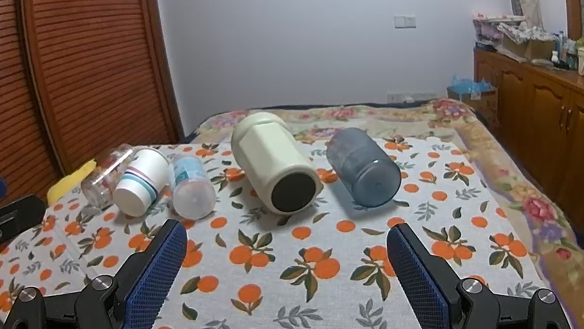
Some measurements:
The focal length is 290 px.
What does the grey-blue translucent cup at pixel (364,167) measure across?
6.0 cm
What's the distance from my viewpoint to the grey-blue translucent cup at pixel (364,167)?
30.9 cm
